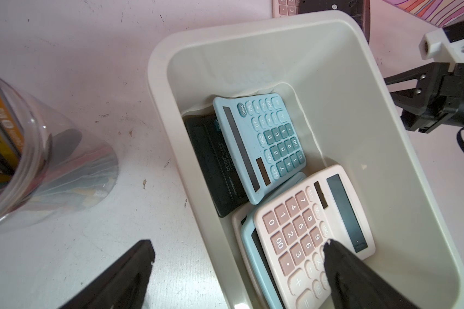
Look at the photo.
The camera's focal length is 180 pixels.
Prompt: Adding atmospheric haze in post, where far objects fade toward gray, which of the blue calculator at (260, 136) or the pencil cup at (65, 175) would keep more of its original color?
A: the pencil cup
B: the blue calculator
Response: A

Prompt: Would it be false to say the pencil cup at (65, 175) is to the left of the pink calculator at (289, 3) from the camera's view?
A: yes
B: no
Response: B

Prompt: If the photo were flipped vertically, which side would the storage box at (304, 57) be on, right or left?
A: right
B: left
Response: A

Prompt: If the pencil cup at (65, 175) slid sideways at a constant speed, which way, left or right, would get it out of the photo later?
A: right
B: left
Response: A

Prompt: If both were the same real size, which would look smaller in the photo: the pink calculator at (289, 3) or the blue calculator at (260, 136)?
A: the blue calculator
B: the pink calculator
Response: B

